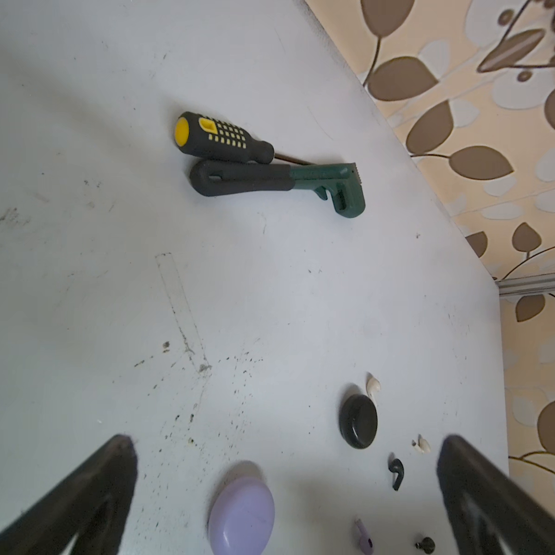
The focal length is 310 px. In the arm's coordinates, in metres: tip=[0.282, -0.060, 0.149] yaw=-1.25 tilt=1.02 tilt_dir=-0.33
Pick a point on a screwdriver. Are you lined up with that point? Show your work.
Screwdriver: at (207, 137)
Where the gripper would land if lowered straight down: (126, 416)
Offset right in the image ≈ 0.021 m
Offset up in the image ≈ 0.178 m
Image right, in the arm's axes = (cos(yaw), sin(yaw)) = (cos(-1.25), sin(-1.25)) = (0.315, -0.949)
Image up, in the arm's axes = (-sin(yaw), cos(yaw)) = (0.949, 0.315)
Move = offset right × image right + offset up × image up = 0.021 × (0.315, -0.949) + 0.178 × (0.949, 0.315) = (0.176, 0.036) m
New position = tip + move = (0.282, -0.060) + (0.176, 0.036) = (0.458, -0.024) m
Distance to move = √(0.176² + 0.036²) = 0.180 m
Lined up (within 0.02 m)? 0.180 ≥ 0.02, so no
